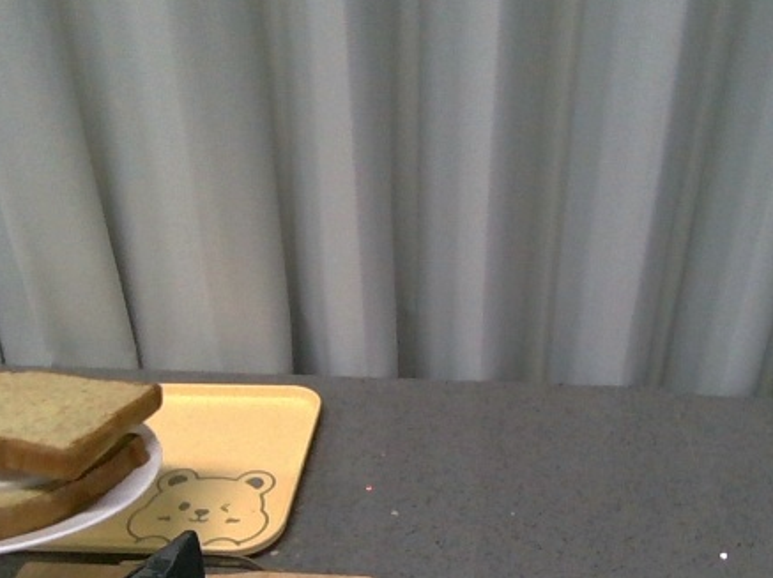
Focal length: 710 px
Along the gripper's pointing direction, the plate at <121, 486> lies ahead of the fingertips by 10.8 inches.
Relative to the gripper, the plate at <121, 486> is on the left.
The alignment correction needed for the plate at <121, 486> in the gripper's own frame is 7.7 inches to the left and 7.9 inches down.
